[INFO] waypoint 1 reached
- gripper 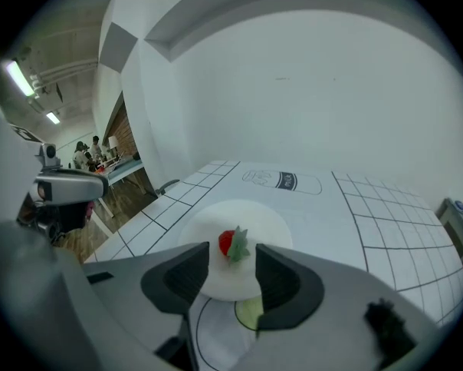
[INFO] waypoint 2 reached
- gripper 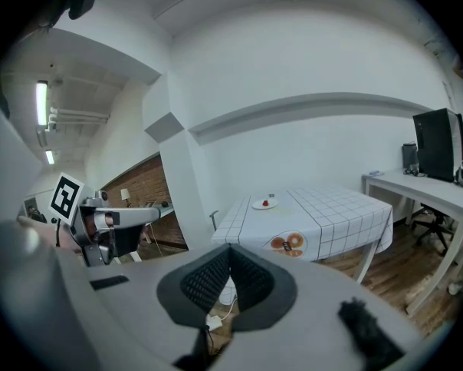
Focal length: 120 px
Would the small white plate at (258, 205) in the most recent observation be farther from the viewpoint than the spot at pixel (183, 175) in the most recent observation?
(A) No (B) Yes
A
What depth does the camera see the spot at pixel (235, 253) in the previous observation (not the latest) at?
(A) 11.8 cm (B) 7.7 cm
A
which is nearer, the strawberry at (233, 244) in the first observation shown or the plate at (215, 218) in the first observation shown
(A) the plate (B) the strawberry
B
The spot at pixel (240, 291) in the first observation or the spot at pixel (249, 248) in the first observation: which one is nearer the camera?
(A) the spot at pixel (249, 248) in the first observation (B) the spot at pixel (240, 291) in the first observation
B
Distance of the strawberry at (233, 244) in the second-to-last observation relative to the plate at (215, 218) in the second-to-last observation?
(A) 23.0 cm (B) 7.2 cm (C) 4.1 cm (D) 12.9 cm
B
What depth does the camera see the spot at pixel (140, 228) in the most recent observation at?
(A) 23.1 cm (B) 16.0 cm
B
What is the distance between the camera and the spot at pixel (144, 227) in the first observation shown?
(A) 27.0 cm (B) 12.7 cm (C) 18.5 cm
C
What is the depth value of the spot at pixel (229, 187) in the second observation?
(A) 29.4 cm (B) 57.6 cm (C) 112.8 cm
C
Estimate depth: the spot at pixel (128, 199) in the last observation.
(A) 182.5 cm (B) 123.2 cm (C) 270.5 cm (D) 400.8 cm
A
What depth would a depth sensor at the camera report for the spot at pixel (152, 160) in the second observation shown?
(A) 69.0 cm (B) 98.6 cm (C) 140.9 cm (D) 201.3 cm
C
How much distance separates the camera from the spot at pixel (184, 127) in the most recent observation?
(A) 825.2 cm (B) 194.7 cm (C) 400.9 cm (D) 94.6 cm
D
